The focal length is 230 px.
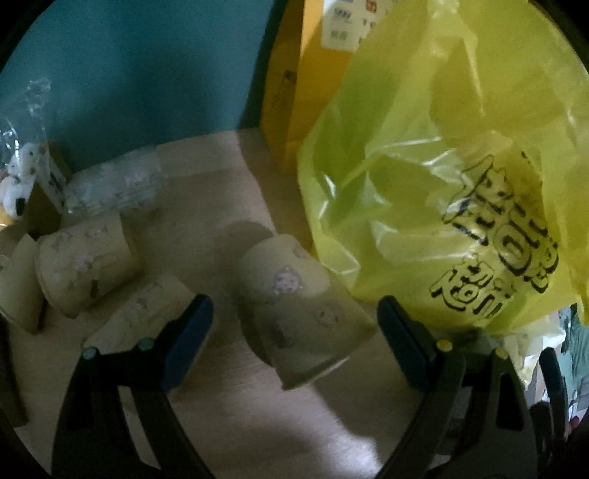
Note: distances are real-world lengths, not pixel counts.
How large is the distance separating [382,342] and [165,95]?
319 millimetres

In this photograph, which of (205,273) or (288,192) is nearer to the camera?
(205,273)

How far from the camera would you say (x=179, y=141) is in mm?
244

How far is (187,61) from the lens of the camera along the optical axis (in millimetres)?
149

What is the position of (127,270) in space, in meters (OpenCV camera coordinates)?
(-0.131, 0.024, 0.146)

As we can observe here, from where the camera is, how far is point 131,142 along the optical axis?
20.8cm

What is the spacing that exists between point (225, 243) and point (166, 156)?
0.476ft

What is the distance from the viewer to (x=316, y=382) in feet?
0.494

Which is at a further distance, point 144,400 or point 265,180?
point 265,180

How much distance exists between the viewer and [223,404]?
0.441 ft

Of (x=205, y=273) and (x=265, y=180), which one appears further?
(x=265, y=180)

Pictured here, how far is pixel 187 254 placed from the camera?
187 mm

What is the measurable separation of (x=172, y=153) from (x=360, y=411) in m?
0.334

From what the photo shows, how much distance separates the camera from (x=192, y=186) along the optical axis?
22.1 centimetres

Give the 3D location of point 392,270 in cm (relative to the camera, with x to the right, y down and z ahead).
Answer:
(6.4, 1.9, 13.3)

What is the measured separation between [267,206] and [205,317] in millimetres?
141

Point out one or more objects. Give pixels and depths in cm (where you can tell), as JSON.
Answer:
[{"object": "pale paper cup", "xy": [295, 306], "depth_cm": 11.9}, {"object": "large yellow plastic bag", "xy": [453, 206]}, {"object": "wooden table", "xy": [236, 416], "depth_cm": 13.0}, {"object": "yellow box", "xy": [295, 92], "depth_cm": 16.3}]

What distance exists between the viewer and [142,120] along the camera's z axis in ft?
0.614
